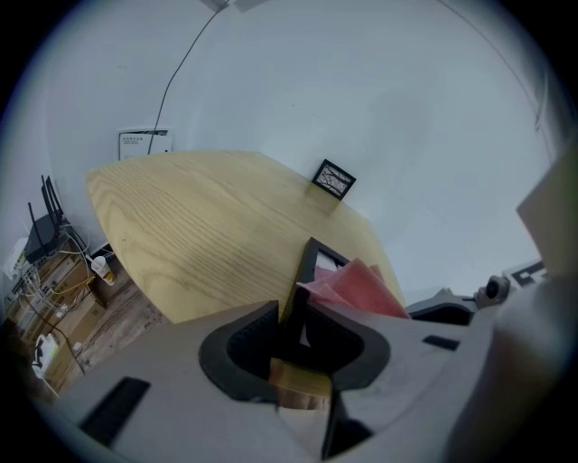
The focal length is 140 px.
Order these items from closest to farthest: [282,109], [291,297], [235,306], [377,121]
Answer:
[235,306]
[291,297]
[377,121]
[282,109]

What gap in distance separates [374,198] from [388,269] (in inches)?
13.22

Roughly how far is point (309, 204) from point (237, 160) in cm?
23.6

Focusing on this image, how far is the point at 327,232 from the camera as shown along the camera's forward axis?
0.856ft

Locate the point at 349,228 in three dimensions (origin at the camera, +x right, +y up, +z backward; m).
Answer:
(0.158, 0.009, -0.342)

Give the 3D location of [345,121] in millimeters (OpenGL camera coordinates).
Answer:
(210, 411, -406)

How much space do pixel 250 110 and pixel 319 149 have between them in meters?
0.354

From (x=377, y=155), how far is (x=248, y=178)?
0.481m

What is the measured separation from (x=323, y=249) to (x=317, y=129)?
19.67 inches

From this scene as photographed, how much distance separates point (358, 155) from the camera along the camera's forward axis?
449mm

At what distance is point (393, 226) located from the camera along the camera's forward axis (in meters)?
0.525

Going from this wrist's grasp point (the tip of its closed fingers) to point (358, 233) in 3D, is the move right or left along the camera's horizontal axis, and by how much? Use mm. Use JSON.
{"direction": "right", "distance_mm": 179}

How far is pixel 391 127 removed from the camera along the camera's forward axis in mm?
360

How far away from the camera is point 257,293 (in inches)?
4.38

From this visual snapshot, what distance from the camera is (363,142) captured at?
42.2cm

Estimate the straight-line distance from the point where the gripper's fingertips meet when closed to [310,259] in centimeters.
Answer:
5.4

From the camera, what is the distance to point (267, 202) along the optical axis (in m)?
0.242

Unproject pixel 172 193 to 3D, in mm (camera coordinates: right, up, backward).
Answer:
(-155, 50, -145)

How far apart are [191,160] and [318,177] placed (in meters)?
0.443

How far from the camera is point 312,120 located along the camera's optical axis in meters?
0.437

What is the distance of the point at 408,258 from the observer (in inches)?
22.09

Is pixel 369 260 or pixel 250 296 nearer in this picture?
pixel 250 296

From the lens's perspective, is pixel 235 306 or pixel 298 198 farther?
pixel 298 198

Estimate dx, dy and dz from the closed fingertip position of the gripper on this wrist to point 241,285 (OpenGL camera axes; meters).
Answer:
(-0.049, 0.007, 0.000)

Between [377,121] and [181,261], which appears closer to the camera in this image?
[181,261]

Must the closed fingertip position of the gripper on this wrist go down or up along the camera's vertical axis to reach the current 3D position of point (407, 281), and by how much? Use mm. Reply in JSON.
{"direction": "down", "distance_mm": 237}

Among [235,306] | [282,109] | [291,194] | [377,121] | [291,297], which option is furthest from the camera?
[282,109]
